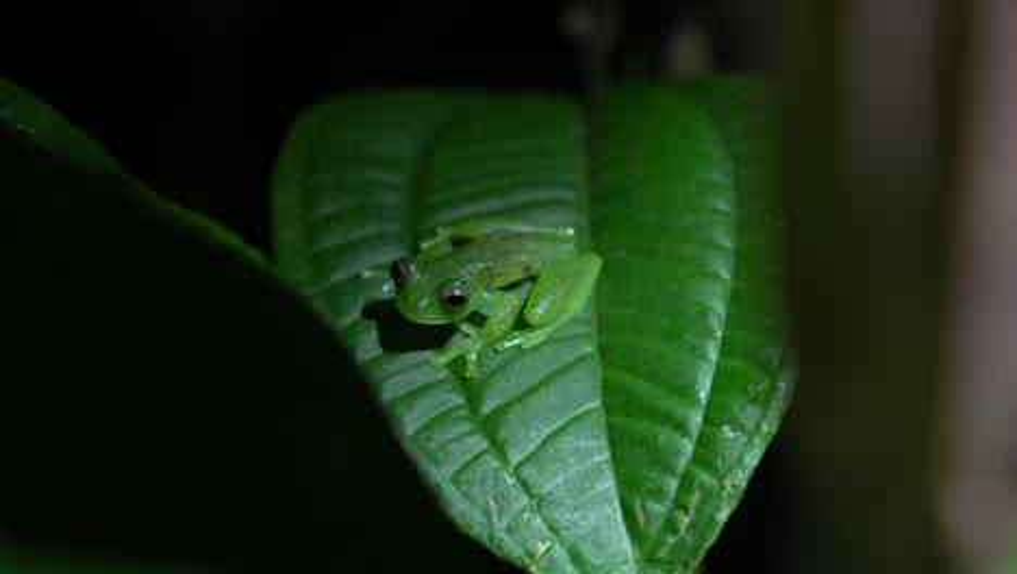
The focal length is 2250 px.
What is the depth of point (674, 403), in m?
0.218
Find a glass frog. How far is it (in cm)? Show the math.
Position in the image: (487, 281)
Edges: (383, 296), (598, 270)
Size in pixels = √((598 − 383)² + (296 − 270)²) = 217 px
Actual size ≈ 2.3 cm
Distance from the camera = focal length × actual size / size in pixels = 2250 × 2.3 / 217 = 23.8 cm
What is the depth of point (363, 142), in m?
0.259
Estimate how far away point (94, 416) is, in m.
0.177
